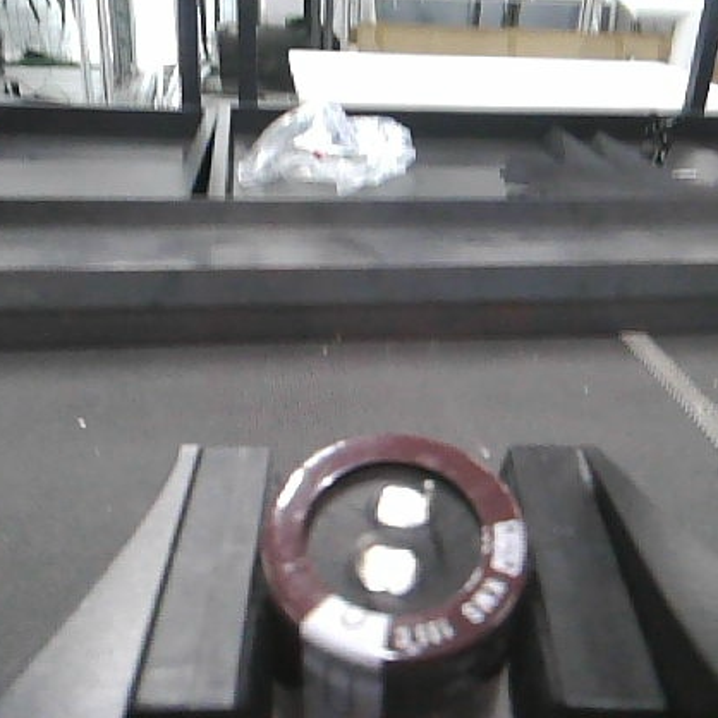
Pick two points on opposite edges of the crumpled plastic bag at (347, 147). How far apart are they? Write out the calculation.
True span ≈ 28.7 cm
Opposite edges: (252, 144), (415, 150)
Span in the image = √((415 - 252)² + (150 - 144)²) = 163 px
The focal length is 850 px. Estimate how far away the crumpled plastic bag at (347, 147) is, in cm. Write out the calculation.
Depth = focal length · true span / span in the image = 850 · 28.7 / 163 = 149.7 cm
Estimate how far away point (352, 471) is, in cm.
10.4
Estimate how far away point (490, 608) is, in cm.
9.0
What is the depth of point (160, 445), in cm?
63.8
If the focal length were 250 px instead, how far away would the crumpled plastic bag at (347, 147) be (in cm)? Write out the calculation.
Depth = focal length · true span / span in the image = 250 · 28.7 / 163 = 44.0 cm
